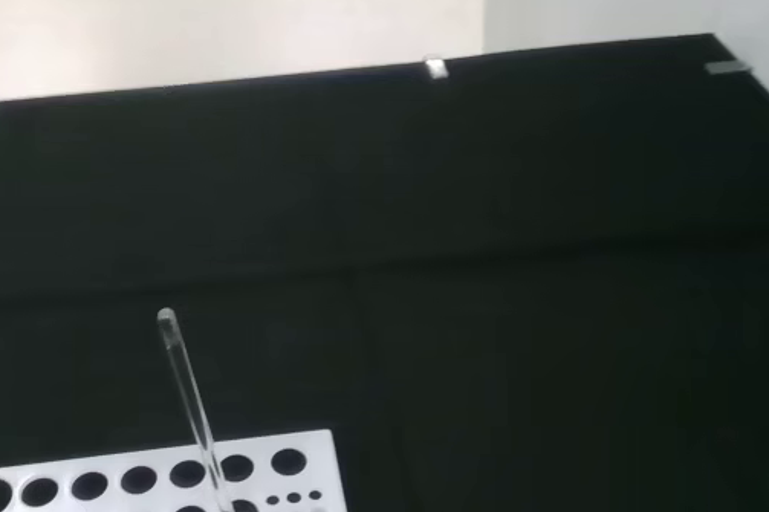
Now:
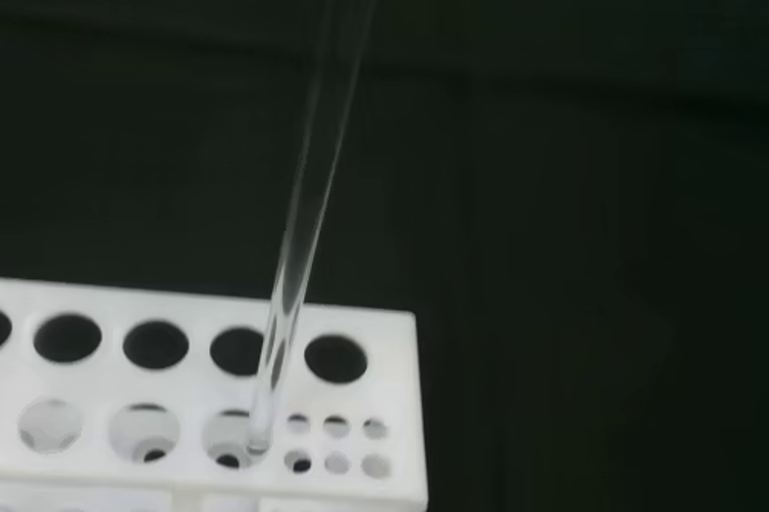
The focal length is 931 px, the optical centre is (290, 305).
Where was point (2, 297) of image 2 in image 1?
[99, 465]
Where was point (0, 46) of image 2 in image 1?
[55, 310]
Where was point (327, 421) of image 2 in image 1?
[288, 496]
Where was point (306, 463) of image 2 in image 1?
out of view
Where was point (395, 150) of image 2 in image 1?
[321, 323]
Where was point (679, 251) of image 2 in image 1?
[515, 352]
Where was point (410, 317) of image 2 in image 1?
[327, 429]
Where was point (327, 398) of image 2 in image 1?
[286, 483]
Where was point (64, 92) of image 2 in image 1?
[102, 331]
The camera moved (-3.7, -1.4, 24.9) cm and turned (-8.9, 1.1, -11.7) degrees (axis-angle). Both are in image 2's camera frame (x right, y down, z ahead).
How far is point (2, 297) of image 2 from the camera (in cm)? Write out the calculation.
Same point in image 1: (99, 465)
Lens distortion: small
Corrected for the turn = (99, 465) rotated by (8.9, -1.1, 11.7) degrees = (69, 277)
Shift in x = 69 − 2 = 67 px
Pixels from centre = 69 − 290 = -221 px
Depth = (focal length × move right − pixels from centre × move ahead) ÷ shift = (931 × (-3.7) − (-221) × 24.9) ÷ 67 = (-3444.7 − (-5502.9)) ÷ 67 = 2058.2 ÷ 67 = 30.7 cm
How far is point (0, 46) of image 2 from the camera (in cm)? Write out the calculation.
Same point in image 1: (55, 310)
Lens distortion: small
Corrected for the turn = (55, 310) rotated by (8.9, -1.1, 11.7) degrees = (51, 114)
Shift in y = 114 − 46 = 68 px
Pixels from centre = 114 − 305 = -191 px
Depth = (focal length × move down − pixels from centre × move ahead) ÷ shift = (931 × (-1.4) − (-191) × 24.9) ÷ 68 = (-1303.4 − (-4755.9)) ÷ 68 = 3452.5 ÷ 68 = 50.8 cm
